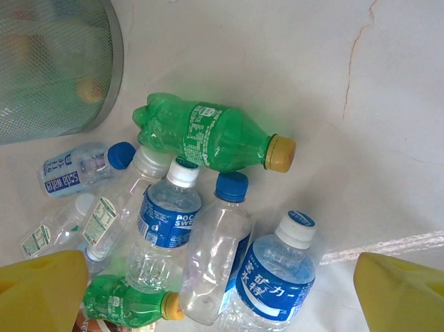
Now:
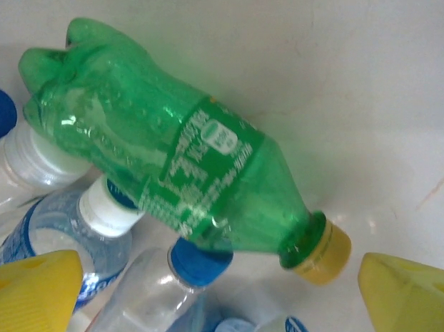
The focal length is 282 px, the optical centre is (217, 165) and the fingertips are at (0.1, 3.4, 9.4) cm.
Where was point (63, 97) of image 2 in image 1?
[149, 125]
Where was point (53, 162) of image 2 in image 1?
[154, 160]
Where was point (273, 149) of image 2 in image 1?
[234, 110]
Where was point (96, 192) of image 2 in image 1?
[172, 165]
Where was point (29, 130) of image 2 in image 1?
[141, 148]
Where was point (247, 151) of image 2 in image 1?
[219, 112]
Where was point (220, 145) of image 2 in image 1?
[207, 114]
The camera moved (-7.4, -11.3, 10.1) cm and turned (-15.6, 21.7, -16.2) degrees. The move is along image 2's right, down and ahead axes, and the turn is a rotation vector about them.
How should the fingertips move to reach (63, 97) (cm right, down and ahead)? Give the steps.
Match in image 1: (149, 125)
Lens distortion: small
With the camera's turn undone = (149, 125) rotated by (15.6, -21.7, 16.2) degrees = (36, -17)
Disparity in y = -17 - 97 = -114 px
Pixels from centre = -17 - 165 = -182 px
Depth = (focal length * move down - pixels from centre * move ahead) / disparity = (282 * (-11.3) - (-182) * 10.1) / (-114) = (-3186.6 - (-1838.2)) / (-114) = -1348.4 / (-114) = 11.8 cm
Right of the camera = (x - centre x) * depth / focal length = (63 - 217) * 11.8 / 282 = -6.4 cm
Down from the camera = (y - centre y) * depth / focal length = (97 - 165) * 11.8 / 282 = -2.8 cm
From the fingertips = (right, down, depth) - fingertips = (-6.4, -2.8, 11.8) - (0.1, 3.4, 9.4) = (-6.5, -6.2, 2.4) cm
Is that point where the fingertips would close? no
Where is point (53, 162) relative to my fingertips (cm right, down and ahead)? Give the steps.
Match in image 1: (154, 160)
Lens distortion: small
With the camera's turn undone = (154, 160) rotated by (15.6, -21.7, 16.2) degrees = (35, 33)
Disparity in y = 33 - 162 = -129 px
Pixels from centre = 33 - 165 = -132 px
Depth = (focal length * move down - pixels from centre * move ahead) / disparity = (282 * (-11.3) - (-132) * 10.1) / (-129) = (-3186.6 - (-1333.2)) / (-129) = -1853.4 / (-129) = 14.4 cm
Right of the camera = (x - centre x) * depth / focal length = (53 - 217) * 14.4 / 282 = -8.4 cm
Down from the camera = (y - centre y) * depth / focal length = (162 - 165) * 14.4 / 282 = -0.2 cm
From the fingertips = (right, down, depth) - fingertips = (-8.4, -0.2, 14.4) - (0.1, 3.4, 9.4) = (-8.5, -3.6, 5.0) cm
Is that point where the fingertips would close? no
